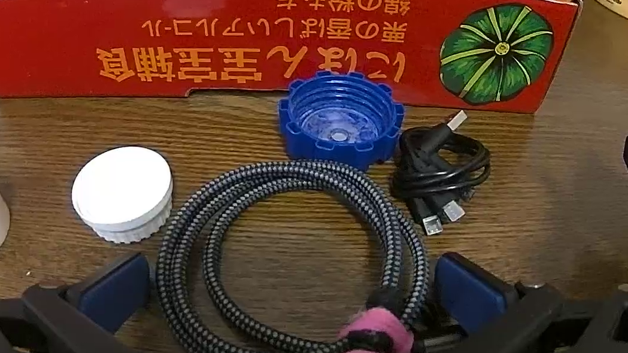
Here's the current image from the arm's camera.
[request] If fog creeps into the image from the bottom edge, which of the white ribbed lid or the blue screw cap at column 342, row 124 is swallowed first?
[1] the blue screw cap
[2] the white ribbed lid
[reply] [2]
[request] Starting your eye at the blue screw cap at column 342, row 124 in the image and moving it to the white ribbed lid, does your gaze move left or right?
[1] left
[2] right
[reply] [1]
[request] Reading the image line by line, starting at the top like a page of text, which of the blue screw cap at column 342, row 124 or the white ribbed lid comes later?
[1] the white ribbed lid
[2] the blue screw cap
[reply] [1]
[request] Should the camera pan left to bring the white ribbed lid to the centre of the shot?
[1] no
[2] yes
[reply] [2]
